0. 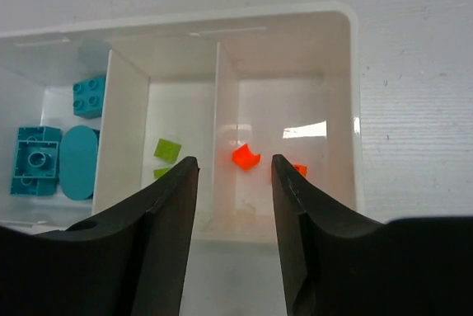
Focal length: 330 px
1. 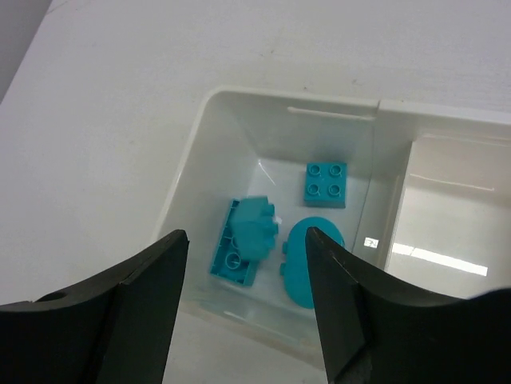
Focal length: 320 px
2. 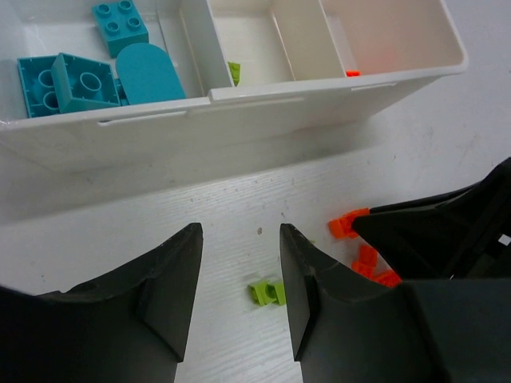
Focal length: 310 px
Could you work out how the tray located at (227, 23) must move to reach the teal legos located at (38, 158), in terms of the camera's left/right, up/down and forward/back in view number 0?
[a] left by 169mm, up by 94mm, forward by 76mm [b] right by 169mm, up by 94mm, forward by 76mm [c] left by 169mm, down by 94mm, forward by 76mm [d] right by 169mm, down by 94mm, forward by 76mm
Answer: [c]
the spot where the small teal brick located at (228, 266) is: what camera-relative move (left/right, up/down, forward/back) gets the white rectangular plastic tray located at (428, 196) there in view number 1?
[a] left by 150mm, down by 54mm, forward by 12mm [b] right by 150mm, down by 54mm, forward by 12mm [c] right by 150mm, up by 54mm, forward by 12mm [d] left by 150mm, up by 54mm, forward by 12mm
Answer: [a]
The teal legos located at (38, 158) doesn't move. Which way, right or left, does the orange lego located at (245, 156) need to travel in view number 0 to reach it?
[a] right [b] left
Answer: [b]
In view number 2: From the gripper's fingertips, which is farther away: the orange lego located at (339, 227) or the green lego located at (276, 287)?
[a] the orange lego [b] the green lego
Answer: [a]
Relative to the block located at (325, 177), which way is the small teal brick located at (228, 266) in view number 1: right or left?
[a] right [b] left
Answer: [b]
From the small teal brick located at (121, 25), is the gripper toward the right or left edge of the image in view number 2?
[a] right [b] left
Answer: [a]
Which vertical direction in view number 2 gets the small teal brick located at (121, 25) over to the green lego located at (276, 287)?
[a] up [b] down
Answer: [b]
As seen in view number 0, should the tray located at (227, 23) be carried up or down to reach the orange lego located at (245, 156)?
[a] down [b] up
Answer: [a]
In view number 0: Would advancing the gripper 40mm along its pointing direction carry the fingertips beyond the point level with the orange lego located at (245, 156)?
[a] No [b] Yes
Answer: [a]
